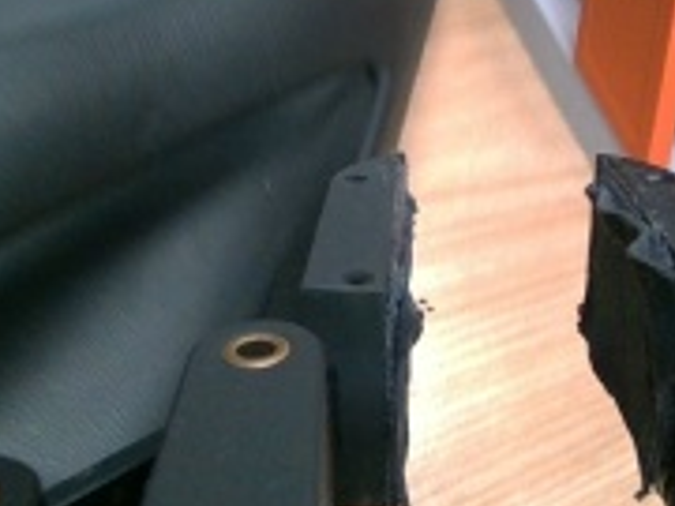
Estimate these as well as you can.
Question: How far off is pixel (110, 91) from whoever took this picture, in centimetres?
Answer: That's 12 cm.

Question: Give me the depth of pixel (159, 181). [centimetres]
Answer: Pixel (159, 181) sits about 14 cm away.

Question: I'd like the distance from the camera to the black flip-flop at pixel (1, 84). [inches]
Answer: 4 in.

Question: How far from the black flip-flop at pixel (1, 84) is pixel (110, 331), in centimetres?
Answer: It's about 4 cm.

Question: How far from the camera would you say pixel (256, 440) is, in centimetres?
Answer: I'd estimate 6 cm.

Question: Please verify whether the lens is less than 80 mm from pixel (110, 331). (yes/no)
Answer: no

